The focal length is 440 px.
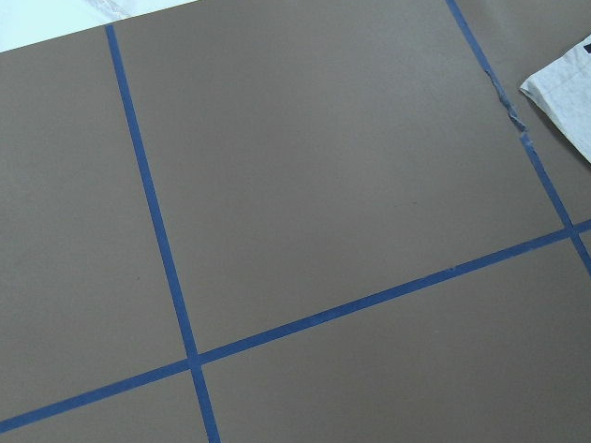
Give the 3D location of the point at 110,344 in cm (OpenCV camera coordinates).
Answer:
(-17.6, 11.6, 41.3)

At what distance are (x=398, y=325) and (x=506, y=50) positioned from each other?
34.8 centimetres

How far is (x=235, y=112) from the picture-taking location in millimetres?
484

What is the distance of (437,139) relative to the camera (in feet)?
1.568

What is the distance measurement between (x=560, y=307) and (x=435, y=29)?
340 millimetres

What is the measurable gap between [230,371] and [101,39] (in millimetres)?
402

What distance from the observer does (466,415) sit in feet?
1.310

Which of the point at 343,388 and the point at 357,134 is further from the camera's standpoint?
the point at 357,134

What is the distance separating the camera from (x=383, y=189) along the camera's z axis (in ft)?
1.511

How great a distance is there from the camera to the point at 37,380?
403mm

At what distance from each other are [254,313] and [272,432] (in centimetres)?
10.8

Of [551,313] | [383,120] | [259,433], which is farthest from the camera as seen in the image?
[383,120]

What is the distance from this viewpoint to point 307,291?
430 mm

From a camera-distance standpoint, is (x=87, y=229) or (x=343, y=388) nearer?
(x=343, y=388)

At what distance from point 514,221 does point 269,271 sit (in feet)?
0.851

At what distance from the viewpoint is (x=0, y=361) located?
1.337 ft

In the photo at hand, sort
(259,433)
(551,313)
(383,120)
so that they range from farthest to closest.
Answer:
(383,120)
(551,313)
(259,433)

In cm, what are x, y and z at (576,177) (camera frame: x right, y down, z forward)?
(30.2, -4.7, 46.7)

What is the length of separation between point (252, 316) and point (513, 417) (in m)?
0.260

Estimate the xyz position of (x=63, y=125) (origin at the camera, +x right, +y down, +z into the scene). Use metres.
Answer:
(-0.254, -0.106, 0.477)

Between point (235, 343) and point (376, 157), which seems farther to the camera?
point (376, 157)

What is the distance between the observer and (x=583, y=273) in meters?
0.438

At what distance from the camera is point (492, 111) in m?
0.488
